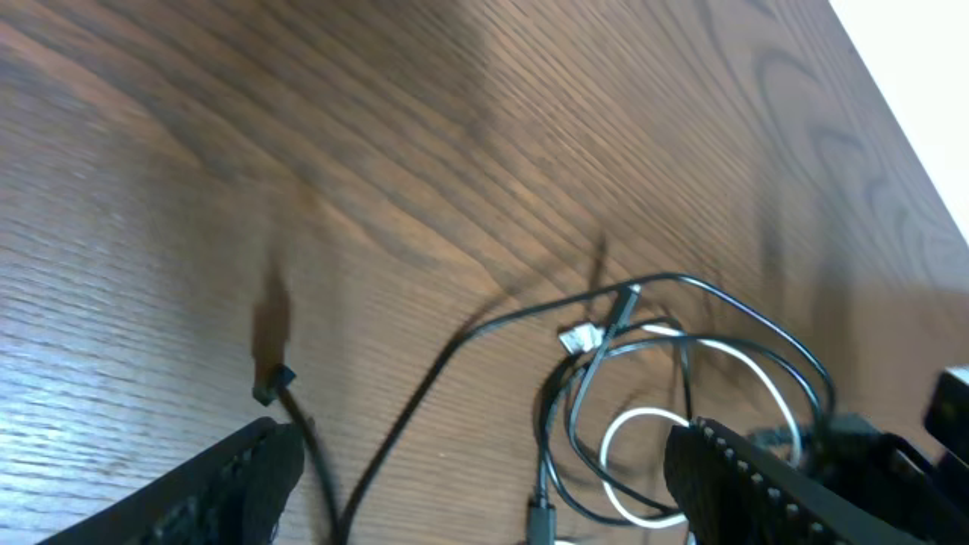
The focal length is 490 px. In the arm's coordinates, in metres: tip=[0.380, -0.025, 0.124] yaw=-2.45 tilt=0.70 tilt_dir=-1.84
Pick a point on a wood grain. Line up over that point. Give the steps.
Wood grain: pixel (415, 144)
Where the gripper would land: (303, 330)
Error right in the picture ≈ 0.049 m
Error up in the picture ≈ 0.081 m
Picture right, in the arm's axes = (cos(yaw), sin(yaw)) = (cos(-2.45), sin(-2.45)) = (-0.770, -0.638)
Picture up, in the arm's axes = (-sin(yaw), cos(yaw)) = (0.638, -0.770)
Move = error right × picture right + error up × picture up = 0.049 × (-0.770, -0.638) + 0.081 × (0.638, -0.770) = (0.014, -0.094) m
Goal = tip + move = (0.380, -0.025) + (0.014, -0.094) = (0.394, -0.119) m
Length of the move = √(0.014² + (-0.094)²) = 0.095 m
Lined up already (within 0.02 m)? 0.095 ≥ 0.02, so no
